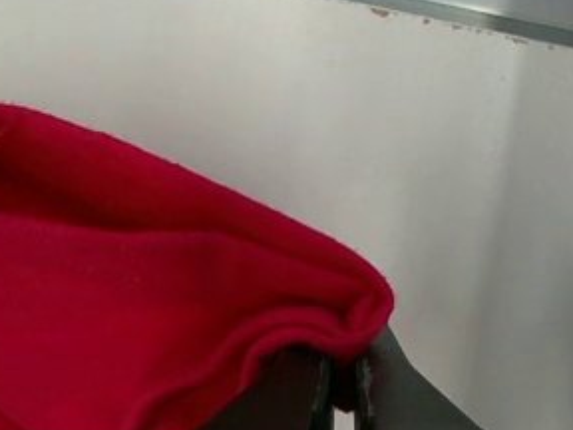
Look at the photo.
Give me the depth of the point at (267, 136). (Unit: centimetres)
Roughly 24.8 cm.
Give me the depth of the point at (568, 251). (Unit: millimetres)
Roughly 245 mm.
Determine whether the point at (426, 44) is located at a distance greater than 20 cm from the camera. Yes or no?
Yes.
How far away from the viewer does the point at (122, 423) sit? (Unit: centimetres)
Roughly 14.7 cm.
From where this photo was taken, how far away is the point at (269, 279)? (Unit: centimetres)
Roughly 13.9 cm.
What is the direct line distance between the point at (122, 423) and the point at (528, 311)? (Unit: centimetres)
Roughly 14.2 cm.
